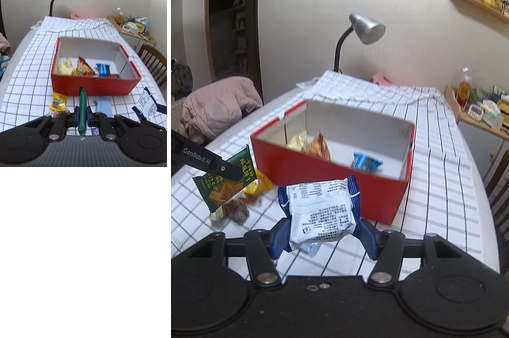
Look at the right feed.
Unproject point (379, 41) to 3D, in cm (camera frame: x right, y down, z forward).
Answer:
(24.0, -72.9, 92.3)

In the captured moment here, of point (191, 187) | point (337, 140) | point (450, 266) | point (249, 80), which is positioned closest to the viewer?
point (450, 266)

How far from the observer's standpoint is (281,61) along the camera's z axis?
114.0 cm

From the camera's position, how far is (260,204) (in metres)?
0.34

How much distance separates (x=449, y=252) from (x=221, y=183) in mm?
236

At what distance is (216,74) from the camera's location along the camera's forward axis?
8.821ft

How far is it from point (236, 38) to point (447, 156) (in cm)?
373.5

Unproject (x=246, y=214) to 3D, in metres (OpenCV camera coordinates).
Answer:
(-0.164, 0.078, 0.304)

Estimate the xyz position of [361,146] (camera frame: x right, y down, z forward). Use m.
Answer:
(0.055, -0.058, 0.493)

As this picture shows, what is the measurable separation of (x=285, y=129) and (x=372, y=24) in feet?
2.10

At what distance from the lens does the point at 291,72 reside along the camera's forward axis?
1178 mm

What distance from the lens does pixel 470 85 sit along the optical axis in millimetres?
733

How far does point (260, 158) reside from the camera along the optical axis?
34.3 centimetres

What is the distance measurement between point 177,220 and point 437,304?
42.6cm

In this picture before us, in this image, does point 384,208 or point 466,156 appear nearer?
point 384,208

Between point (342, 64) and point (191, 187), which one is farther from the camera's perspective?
point (342, 64)

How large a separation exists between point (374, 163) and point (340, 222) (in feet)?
0.95

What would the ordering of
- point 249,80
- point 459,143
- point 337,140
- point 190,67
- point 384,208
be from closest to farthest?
point 384,208 < point 337,140 < point 459,143 < point 249,80 < point 190,67

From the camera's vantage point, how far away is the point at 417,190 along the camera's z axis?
398 millimetres

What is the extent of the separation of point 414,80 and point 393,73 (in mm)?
131

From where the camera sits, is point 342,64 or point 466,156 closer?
point 466,156

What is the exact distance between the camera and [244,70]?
272.0 centimetres

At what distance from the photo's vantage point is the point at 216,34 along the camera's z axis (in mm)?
2205
